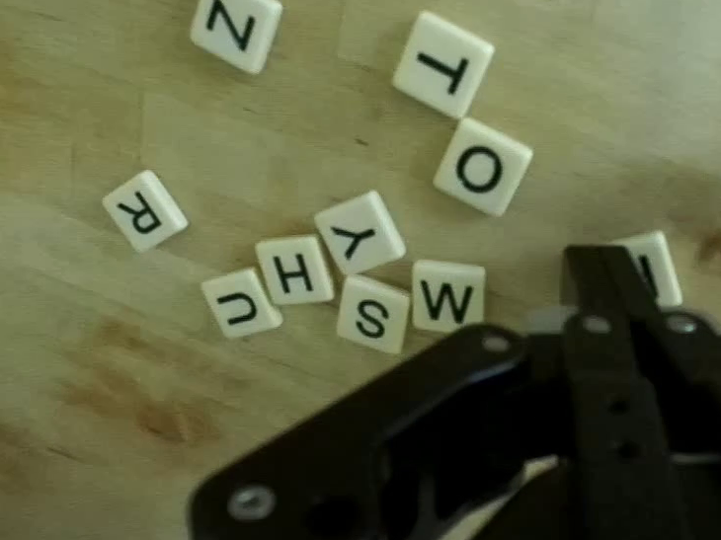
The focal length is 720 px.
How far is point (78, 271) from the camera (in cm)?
22.1
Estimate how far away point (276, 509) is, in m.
0.084
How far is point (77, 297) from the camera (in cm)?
22.5
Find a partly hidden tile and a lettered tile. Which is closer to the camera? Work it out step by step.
Partly hidden tile: pixel (374, 301), depth: about 19.2 cm
Lettered tile: pixel (444, 59), depth: about 16.3 cm
Depths: 16.3 < 19.2
Closer: lettered tile
